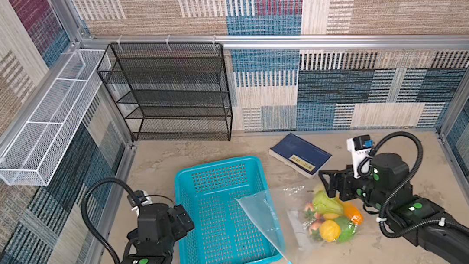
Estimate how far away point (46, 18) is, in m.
0.833
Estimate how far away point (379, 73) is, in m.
1.083
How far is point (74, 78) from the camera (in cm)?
89.7
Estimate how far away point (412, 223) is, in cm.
58.5
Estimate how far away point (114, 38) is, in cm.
94.0
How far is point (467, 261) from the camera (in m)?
0.515
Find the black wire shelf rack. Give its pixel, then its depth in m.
(163, 92), 1.118 m
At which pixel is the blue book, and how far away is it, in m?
(300, 154), 1.144 m
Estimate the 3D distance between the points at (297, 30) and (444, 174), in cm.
68.4
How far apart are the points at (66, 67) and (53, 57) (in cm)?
4.3
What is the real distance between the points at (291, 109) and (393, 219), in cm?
66.8
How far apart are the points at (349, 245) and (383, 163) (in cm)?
39.1
